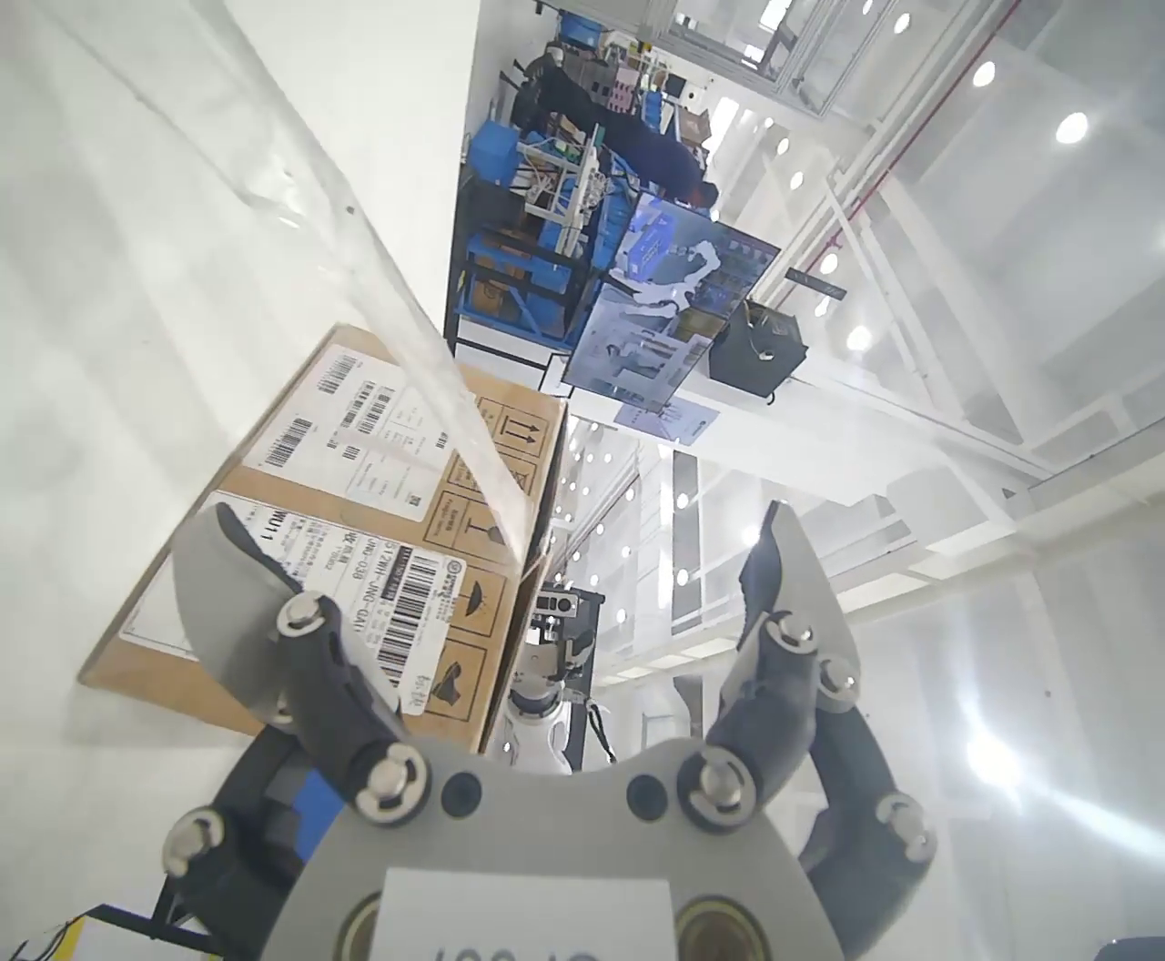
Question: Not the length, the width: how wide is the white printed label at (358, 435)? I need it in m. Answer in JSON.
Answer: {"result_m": 0.096}

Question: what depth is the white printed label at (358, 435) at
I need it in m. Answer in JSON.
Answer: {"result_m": 0.244}

